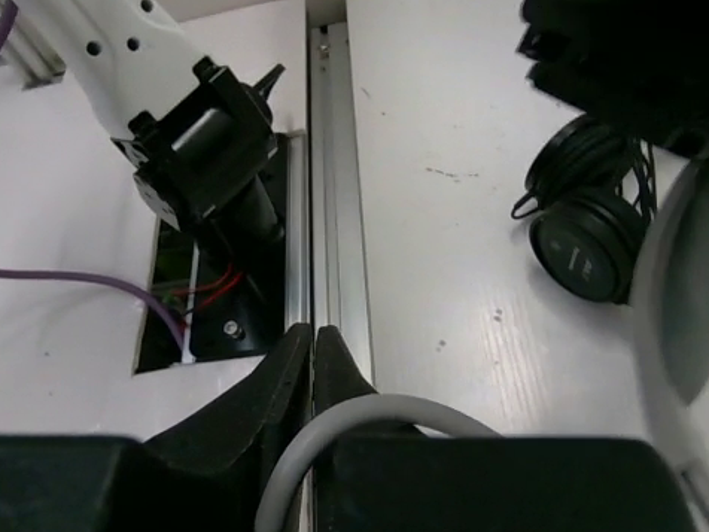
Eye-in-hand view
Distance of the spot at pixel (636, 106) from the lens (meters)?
approx. 0.134 m
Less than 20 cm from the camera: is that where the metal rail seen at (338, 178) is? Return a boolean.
false
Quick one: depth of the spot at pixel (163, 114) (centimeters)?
approx. 31.1 cm
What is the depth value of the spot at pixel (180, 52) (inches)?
approx. 12.1 in
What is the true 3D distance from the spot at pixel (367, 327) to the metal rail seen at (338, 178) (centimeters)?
approx. 13.8 cm
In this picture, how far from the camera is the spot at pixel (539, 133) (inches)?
approx. 17.8 in
